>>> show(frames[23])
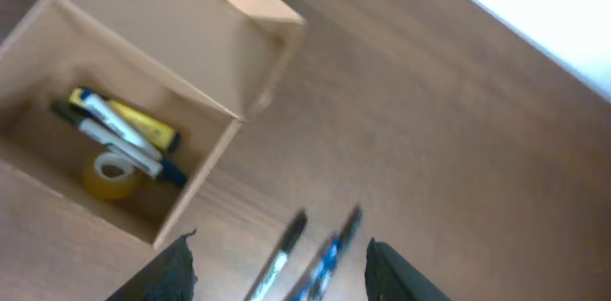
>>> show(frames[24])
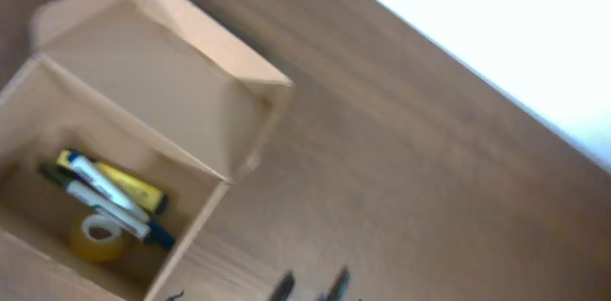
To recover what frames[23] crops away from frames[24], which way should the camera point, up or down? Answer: up
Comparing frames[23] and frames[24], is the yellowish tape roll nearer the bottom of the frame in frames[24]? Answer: yes
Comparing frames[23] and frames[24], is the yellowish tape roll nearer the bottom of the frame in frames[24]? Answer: yes
